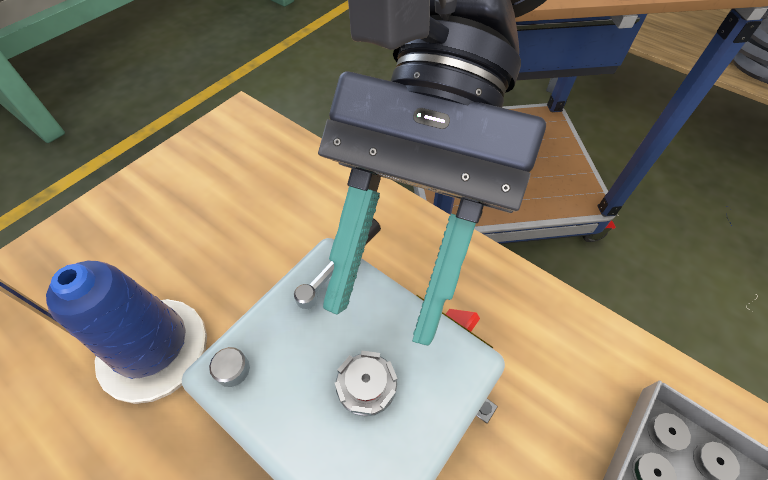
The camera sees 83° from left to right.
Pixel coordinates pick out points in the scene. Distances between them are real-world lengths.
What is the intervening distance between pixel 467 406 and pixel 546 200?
1210 millimetres

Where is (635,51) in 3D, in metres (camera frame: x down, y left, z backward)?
(-0.704, -0.940, -1.611)

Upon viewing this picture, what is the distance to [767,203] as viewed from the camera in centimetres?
158.9

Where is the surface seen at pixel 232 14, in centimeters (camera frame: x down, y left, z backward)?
(-118.7, 79.8, -227.0)

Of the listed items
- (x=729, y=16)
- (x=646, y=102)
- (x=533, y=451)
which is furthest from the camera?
(x=646, y=102)

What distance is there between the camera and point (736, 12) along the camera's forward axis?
2.747 ft

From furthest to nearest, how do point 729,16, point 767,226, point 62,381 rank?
point 767,226, point 729,16, point 62,381

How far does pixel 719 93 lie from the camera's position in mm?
1939

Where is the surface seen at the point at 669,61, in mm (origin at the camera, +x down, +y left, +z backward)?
(-649, -1038, -1568)

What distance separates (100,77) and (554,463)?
235.2 cm

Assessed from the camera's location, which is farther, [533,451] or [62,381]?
[62,381]

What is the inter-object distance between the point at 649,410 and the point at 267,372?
0.299 metres

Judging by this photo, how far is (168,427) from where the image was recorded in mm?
360

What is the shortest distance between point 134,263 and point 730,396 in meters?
0.578

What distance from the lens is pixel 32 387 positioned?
1.238ft

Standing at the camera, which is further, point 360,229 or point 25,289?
point 25,289

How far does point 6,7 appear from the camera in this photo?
1.968m

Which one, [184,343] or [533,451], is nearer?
[533,451]

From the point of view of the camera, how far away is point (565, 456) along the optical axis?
35.0cm

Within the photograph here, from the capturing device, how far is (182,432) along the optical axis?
0.358 meters

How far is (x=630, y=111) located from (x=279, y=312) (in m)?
2.015

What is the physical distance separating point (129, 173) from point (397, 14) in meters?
0.475

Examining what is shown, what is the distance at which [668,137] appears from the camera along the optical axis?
3.528 ft
